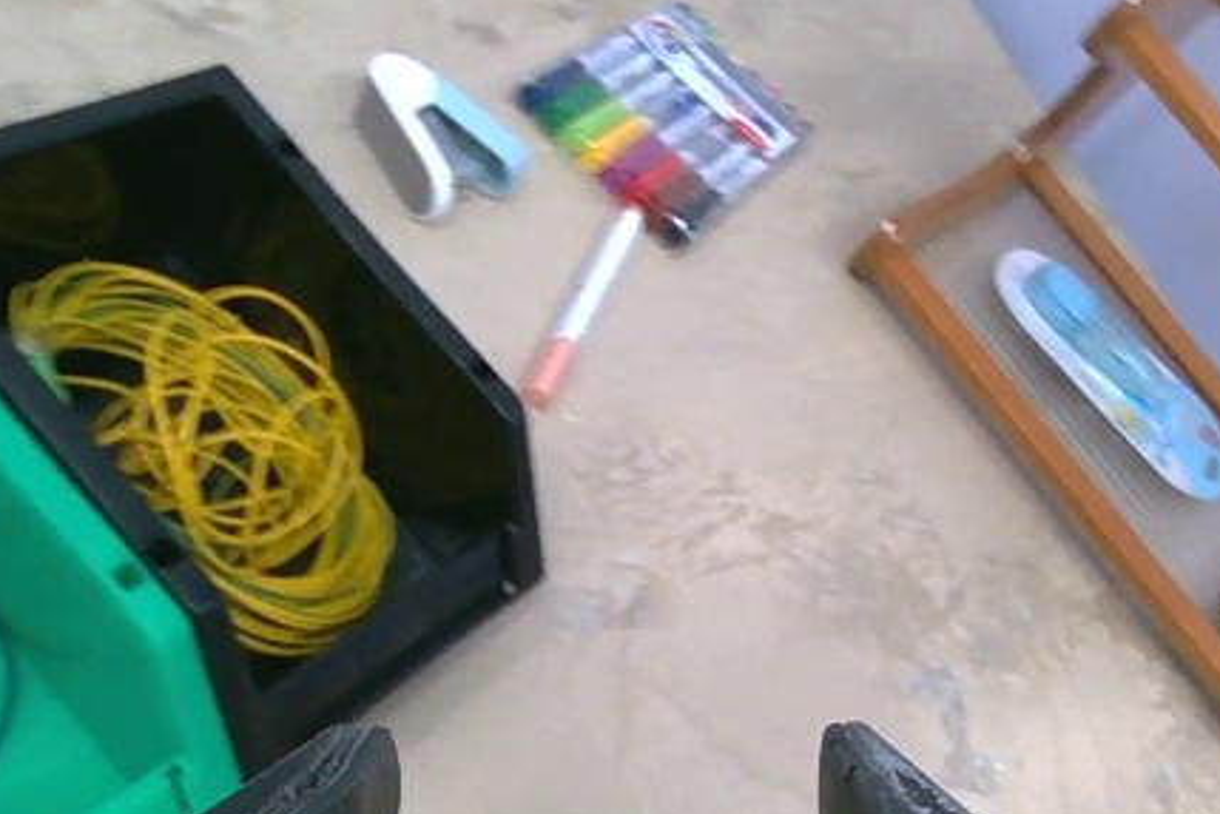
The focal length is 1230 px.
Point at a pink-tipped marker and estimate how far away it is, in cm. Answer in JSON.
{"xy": [570, 328], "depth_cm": 48.4}
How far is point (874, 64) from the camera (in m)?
0.708
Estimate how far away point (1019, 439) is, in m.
0.577
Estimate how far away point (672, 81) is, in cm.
58.5
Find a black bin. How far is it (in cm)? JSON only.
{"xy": [157, 180], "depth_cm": 37.7}
